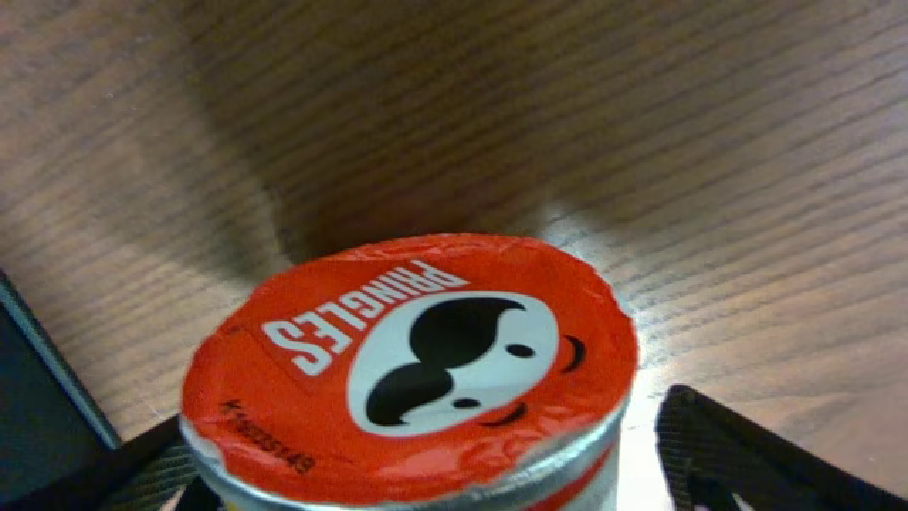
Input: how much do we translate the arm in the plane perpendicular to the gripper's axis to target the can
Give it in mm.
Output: Left: 5 mm, then up: 31 mm
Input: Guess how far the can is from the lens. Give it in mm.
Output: About 59 mm
